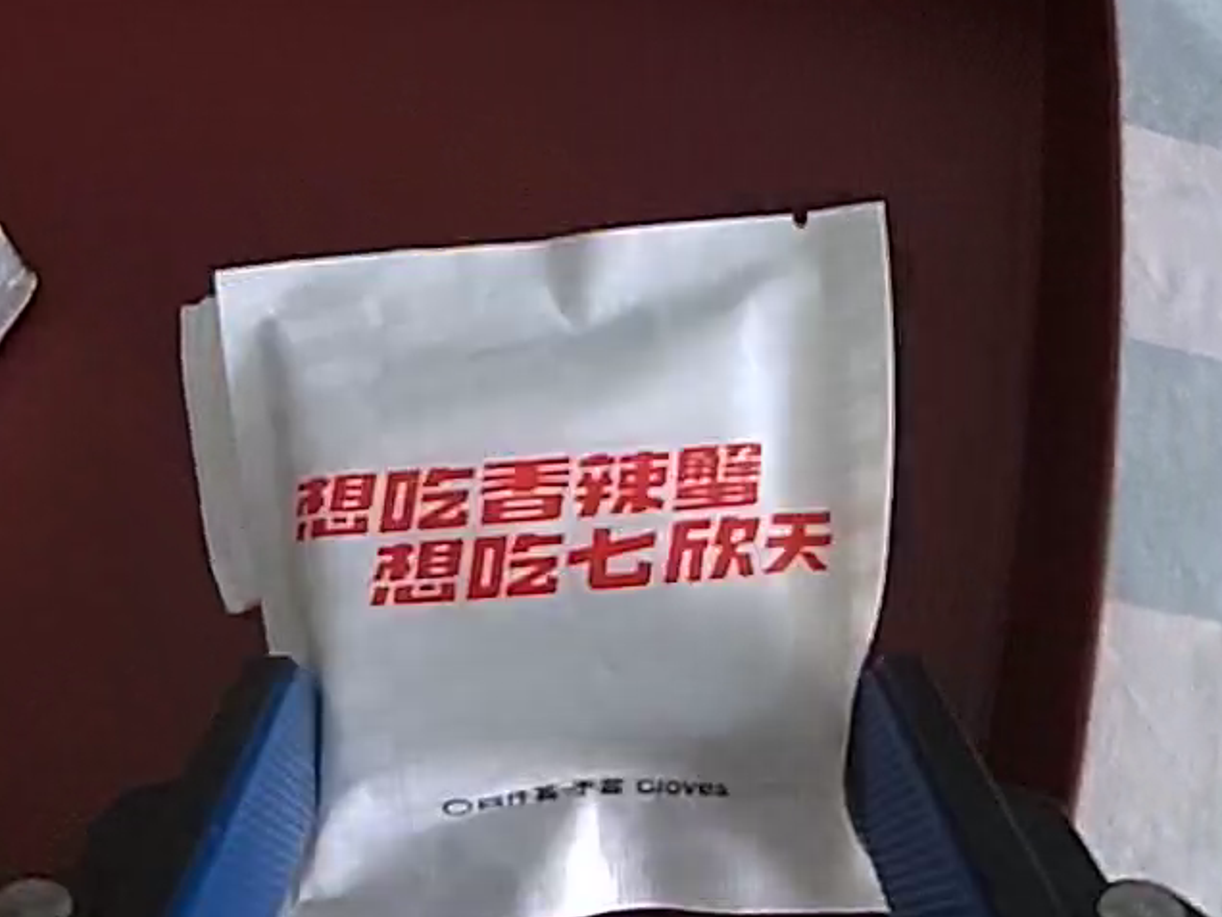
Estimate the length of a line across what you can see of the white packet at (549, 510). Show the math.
Physical span ~ 7.8 cm
Endpoints: (530, 243), (580, 915)
Span in pixels = sqrt((580 - 530)**2 + (915 - 243)**2) = 674 px
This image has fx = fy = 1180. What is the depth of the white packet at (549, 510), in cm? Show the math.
Distance from the camera = focal length * physical span / span in pixels = 1180 * 7.8 / 674 = 13.7 cm
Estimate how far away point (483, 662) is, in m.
0.124
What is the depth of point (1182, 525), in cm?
18.9
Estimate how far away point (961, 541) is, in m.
0.188
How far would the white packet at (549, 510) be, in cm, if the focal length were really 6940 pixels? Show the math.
Distance from the camera = focal length * physical span / span in pixels = 6940 * 7.8 / 674 = 80.3 cm
